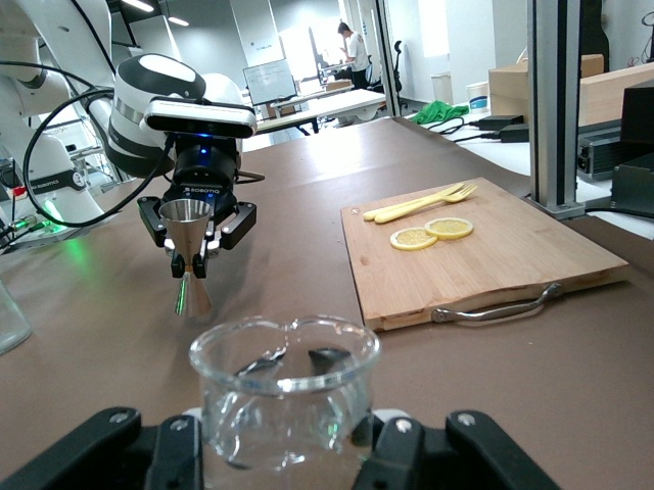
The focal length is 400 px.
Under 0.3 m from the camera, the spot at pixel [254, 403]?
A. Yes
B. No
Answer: A.
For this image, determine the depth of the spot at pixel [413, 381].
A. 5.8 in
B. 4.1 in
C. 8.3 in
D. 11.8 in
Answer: D.
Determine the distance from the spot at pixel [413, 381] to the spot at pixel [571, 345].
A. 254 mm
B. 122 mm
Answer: B.
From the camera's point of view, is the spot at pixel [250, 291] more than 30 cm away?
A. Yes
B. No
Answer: A.
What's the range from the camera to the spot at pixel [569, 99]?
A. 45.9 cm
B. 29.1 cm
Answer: A.
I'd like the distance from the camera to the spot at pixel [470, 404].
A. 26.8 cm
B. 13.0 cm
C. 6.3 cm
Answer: A.
